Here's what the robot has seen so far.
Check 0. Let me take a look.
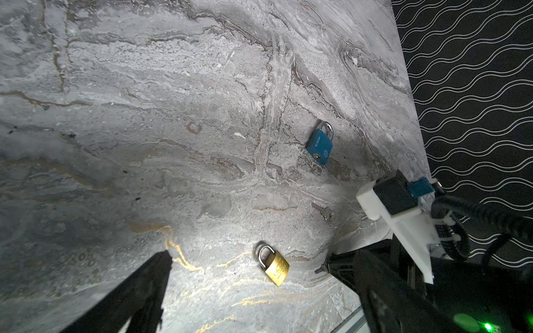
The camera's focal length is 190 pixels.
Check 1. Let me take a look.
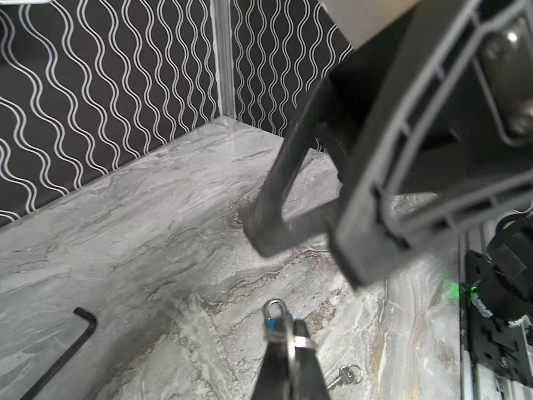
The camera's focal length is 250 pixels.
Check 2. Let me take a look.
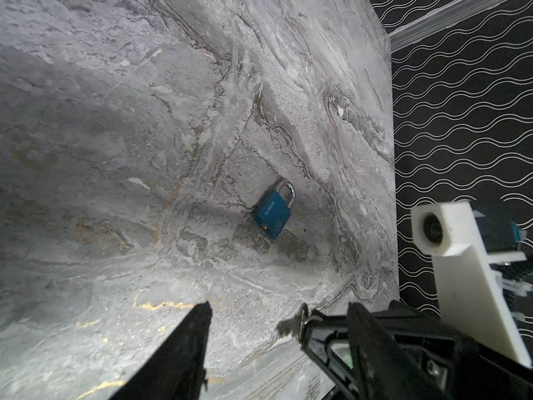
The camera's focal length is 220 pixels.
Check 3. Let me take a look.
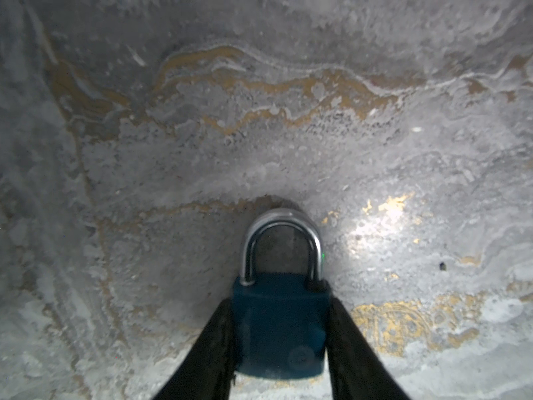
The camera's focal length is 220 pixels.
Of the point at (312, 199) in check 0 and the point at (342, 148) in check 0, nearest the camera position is the point at (312, 199) in check 0.
